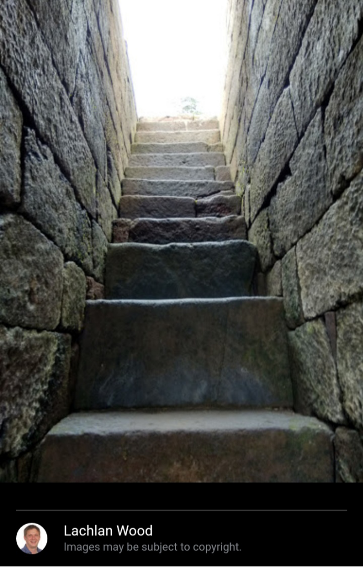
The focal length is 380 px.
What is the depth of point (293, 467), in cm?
107.0
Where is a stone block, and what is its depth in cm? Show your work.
Location: (300, 192)
Edges: (281, 256), (320, 111)
Size in the image = √((320 - 281)² + (256 - 111)²) = 150 px
Actual size ≈ 50.4 cm
Depth = focal length × actual size / size in the image = 380 × 50.4 / 150 = 127.7 cm
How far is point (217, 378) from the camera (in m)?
1.337
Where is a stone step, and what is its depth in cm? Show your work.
Location: (187, 447)
Edges: (38, 451), (330, 447)
Size in the image = √((330 - 38)² + (451 - 447)²) = 292 px
Actual size ≈ 83.3 cm
Depth = focal length × actual size / size in the image = 380 × 83.3 / 292 = 108.4 cm
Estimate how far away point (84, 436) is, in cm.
108.3
